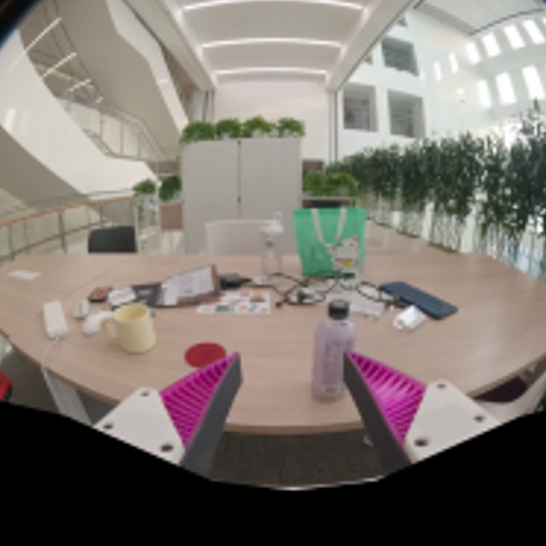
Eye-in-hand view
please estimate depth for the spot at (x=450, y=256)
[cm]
123.7 centimetres.
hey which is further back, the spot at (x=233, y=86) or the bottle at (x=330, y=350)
The spot at (x=233, y=86).
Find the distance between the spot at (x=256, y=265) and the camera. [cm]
112.3 centimetres.
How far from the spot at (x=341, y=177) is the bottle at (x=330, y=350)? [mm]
3273 millimetres.
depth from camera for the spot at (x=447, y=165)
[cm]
243.5 centimetres.
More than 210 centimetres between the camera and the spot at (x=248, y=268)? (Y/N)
N.
